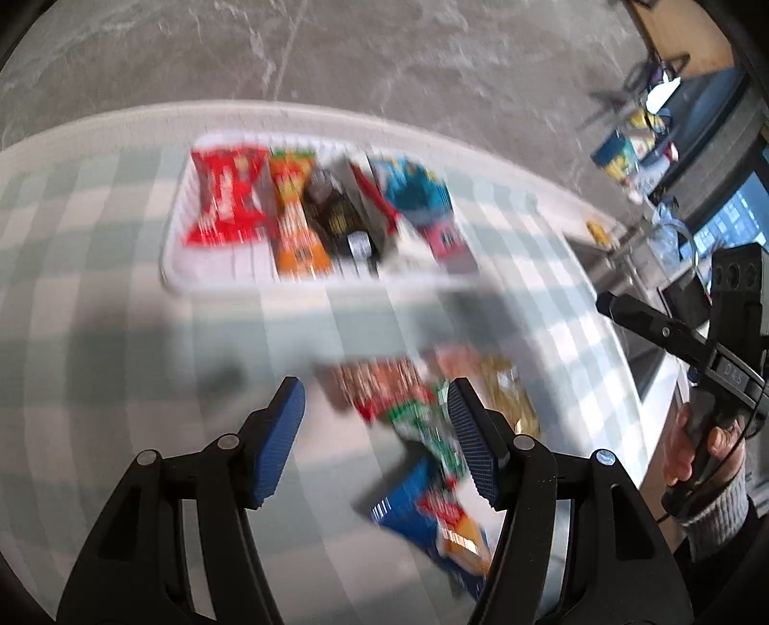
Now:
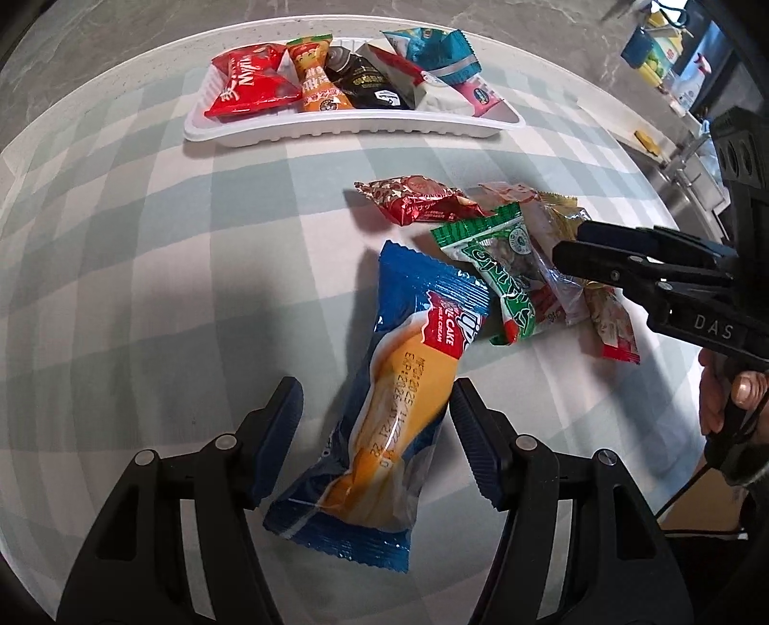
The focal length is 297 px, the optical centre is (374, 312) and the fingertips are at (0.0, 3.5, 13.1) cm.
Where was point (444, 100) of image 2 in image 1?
[412, 256]
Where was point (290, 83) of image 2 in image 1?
[268, 215]
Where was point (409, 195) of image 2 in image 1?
[377, 393]
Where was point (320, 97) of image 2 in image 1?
[297, 246]
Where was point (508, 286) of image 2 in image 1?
[447, 449]
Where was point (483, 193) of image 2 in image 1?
[432, 371]
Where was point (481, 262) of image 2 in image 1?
[426, 434]
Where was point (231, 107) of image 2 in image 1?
[209, 239]
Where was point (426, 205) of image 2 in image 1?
[389, 402]
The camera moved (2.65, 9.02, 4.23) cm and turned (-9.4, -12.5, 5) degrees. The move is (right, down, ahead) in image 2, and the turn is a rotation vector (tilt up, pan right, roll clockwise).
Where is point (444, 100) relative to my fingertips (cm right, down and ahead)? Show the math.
In image 1: (412, 256)
Lens distortion: too large to triangulate
Estimated depth ≈ 21.5 cm
Right of the camera ≈ 6.4 cm
Down from the camera ≈ -19.4 cm
From the fingertips = (right, down, depth) - fingertips = (6.4, -19.4, 21.5) - (0.0, 3.5, 13.1) = (6.4, -22.9, 8.4) cm
Is that point where the fingertips would close? no
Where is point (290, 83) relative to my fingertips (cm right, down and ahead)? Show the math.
In image 1: (268, 215)
Lens distortion: too large to triangulate
Estimated depth ≈ 19.9 cm
Right of the camera ≈ -7.5 cm
Down from the camera ≈ -20.5 cm
From the fingertips = (right, down, depth) - fingertips = (-7.5, -20.5, 19.9) - (0.0, 3.5, 13.1) = (-7.5, -24.0, 6.8) cm
Is that point where the fingertips would close? no
